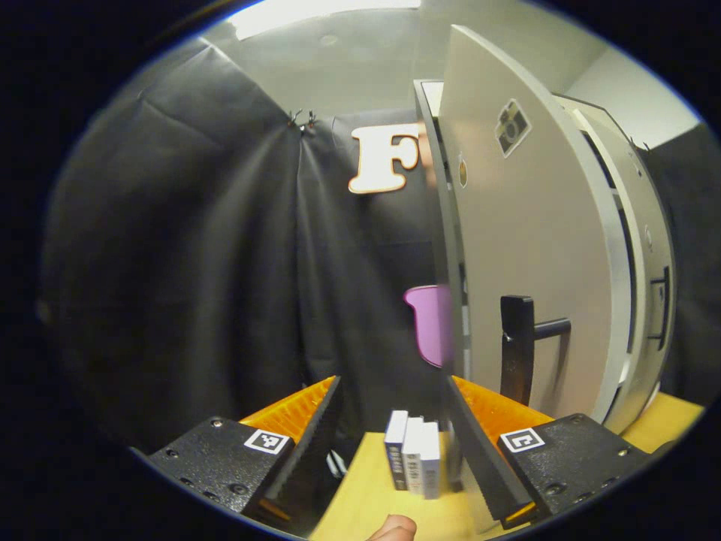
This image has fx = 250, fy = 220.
### How far is the spot at pixel [424, 219] from where the picture was taken in inches? Just the number.
26.4

### Of the spot at pixel [454, 161] and the spot at pixel [399, 205], which sits deeper in the scene?
spot at pixel [399, 205]

### the spot at pixel [409, 303] further than 20 in from cam
Yes

### Say how far the spot at pixel [454, 161] is from the spot at pixel [346, 251]. I need it in inches. Just the number.
18.4

### Estimate the camera's range to the spot at pixel [385, 95]. I need it in inches. Just the number.
28.4

### If I drew a straight line from the spot at pixel [385, 95] to the spot at pixel [424, 219], how long would it be in inches? Just the number.
25.4

